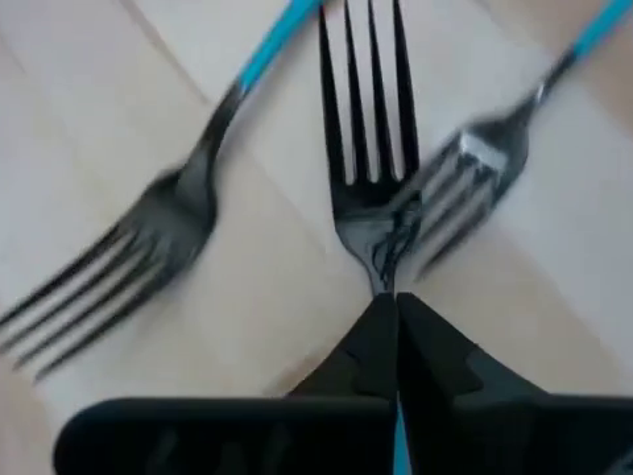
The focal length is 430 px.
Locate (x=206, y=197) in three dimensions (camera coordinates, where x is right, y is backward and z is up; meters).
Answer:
(-0.032, -0.128, 0.012)

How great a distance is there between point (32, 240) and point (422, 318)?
123 mm

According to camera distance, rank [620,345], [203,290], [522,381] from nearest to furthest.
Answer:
[522,381], [620,345], [203,290]

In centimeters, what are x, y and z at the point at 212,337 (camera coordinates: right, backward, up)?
(-2.9, -12.4, -2.8)

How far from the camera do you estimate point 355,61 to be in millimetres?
126

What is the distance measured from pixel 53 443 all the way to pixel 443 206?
0.429 feet

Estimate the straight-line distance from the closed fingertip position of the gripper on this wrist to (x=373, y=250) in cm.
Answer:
1.8

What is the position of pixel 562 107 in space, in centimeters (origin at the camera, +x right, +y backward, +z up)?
(6.8, -11.2, 3.6)

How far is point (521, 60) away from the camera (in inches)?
4.59

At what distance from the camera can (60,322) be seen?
0.134m

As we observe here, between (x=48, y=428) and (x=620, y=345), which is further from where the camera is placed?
(x=48, y=428)

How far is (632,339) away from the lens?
10.1 centimetres

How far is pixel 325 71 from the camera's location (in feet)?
0.416

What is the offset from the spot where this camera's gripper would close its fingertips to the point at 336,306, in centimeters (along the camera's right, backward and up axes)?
(-1.4, -1.0, 0.0)

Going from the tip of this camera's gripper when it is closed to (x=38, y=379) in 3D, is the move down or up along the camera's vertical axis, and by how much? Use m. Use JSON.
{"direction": "down", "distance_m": 0.023}

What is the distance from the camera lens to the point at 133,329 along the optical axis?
0.129 metres

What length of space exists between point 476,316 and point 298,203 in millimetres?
58

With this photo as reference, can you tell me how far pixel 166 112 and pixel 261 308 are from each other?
68mm

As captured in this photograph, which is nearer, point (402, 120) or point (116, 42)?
point (402, 120)

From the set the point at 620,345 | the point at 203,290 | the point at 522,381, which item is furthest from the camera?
the point at 203,290

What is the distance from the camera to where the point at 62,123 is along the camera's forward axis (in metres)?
0.144

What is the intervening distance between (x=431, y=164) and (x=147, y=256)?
8.7 centimetres

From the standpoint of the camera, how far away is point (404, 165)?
0.386 feet

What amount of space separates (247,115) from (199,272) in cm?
4.9

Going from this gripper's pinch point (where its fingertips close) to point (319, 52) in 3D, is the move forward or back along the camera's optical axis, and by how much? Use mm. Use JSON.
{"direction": "forward", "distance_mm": 21}

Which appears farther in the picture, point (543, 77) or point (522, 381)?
point (543, 77)

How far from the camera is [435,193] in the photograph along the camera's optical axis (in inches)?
4.52
